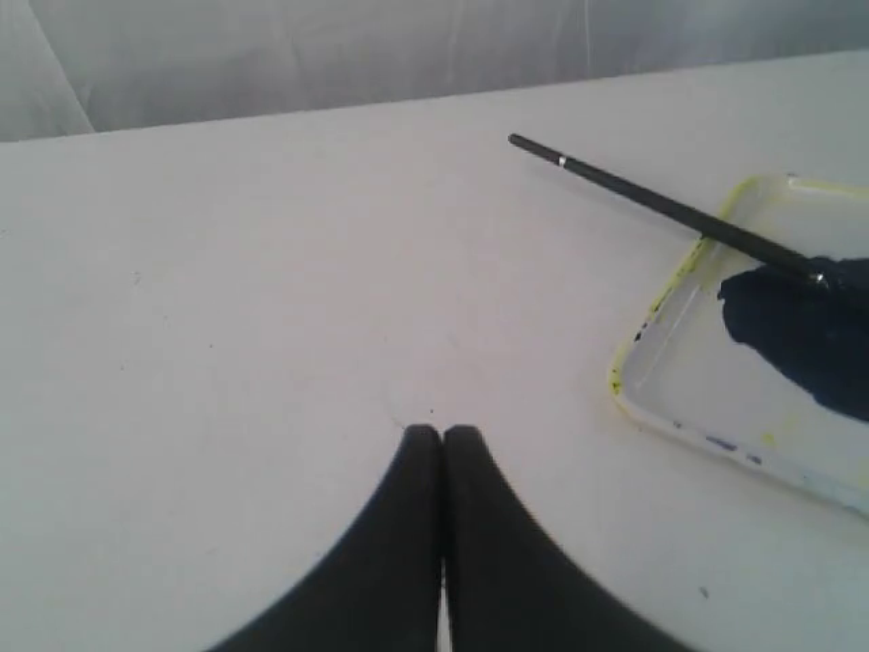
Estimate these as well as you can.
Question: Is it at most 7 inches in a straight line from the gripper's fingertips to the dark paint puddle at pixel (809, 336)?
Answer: nope

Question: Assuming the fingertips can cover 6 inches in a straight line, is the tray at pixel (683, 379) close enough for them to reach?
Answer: nope

